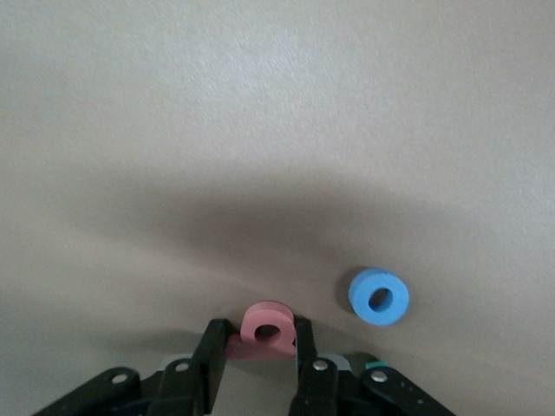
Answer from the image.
Operator: does the spot at pixel [468, 373] exceed 2.7 inches in distance from the camera
Reply YES or NO.
Robot: YES
Operator: whats closer to the camera the spot at pixel [244, 81] or the spot at pixel [81, 383]
Robot: spot at pixel [244, 81]
Operator: please estimate depth for the spot at pixel [495, 340]
Measure in inches. Just the number.
Robot: 6.2
